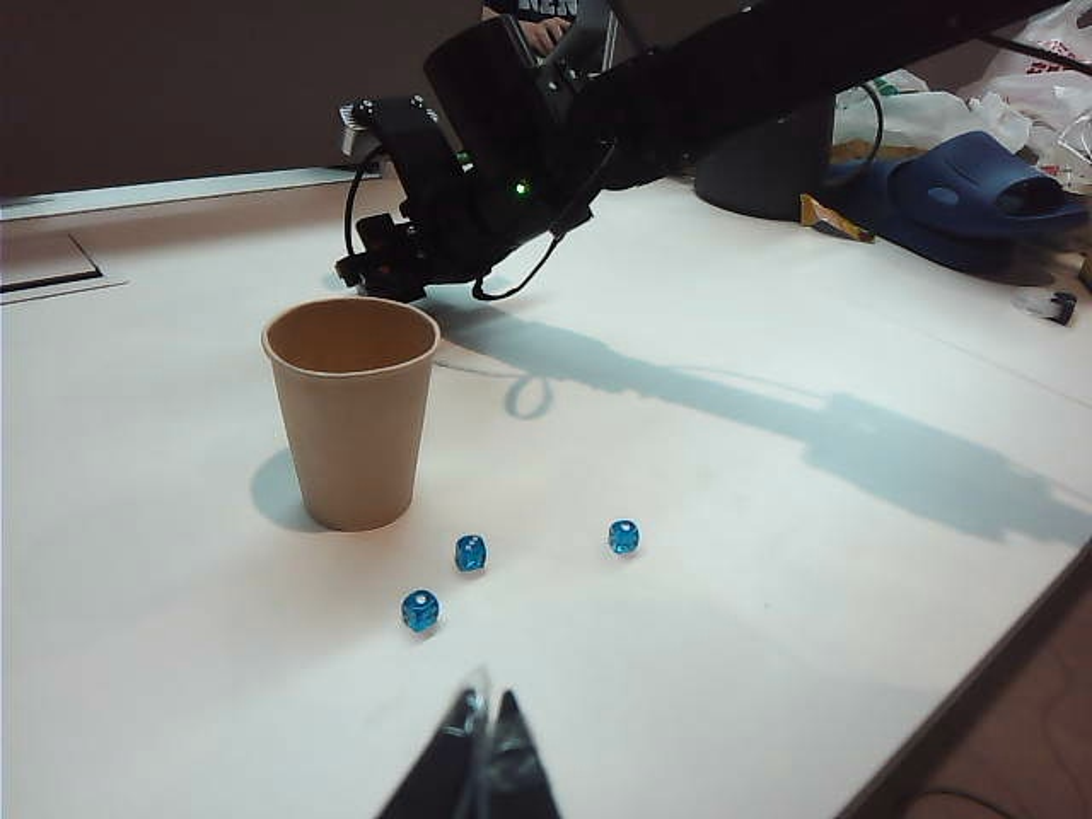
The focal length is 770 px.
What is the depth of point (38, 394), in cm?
43.6
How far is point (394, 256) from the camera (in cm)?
53.5
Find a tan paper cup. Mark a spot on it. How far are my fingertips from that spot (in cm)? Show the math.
Where the fingertips would meet: at (484, 722), depth ≈ 9.5 cm
Tan paper cup: at (350, 359), depth ≈ 38.2 cm
Ahead = object depth - fingertip depth = 38.2 - 9.5 = 28.7 cm
Right of the fingertips ≈ -9.4 cm
Down from the fingertips ≈ -6.4 cm
Distance = √(ahead² + right² + down²) = √(28.7² + (-9.4)² + (-6.4)²) = 30.9 cm
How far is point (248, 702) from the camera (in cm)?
28.9
